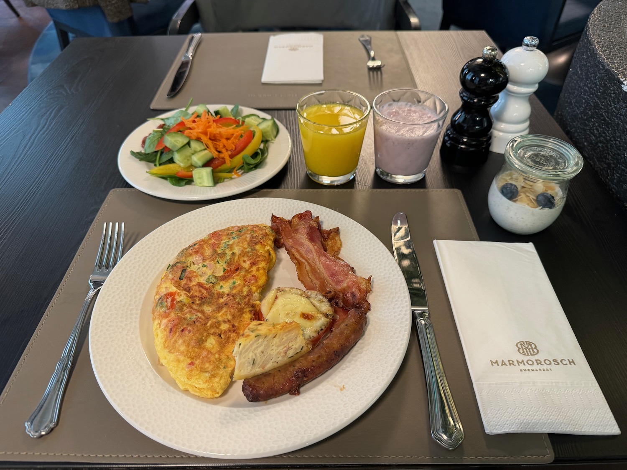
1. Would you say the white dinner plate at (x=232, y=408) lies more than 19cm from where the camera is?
Yes
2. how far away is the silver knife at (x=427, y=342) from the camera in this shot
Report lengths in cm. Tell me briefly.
The camera is separated from the silver knife at (x=427, y=342) by 41.0cm.
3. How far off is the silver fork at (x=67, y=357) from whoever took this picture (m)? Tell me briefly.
Seen from the camera, the silver fork at (x=67, y=357) lies at a depth of 0.398m.
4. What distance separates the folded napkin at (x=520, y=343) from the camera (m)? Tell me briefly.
The folded napkin at (x=520, y=343) has a depth from the camera of 0.404m.
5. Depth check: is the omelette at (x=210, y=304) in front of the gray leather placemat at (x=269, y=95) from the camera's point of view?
Yes
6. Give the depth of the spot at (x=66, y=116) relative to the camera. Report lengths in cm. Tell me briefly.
The camera is separated from the spot at (x=66, y=116) by 70.1cm.
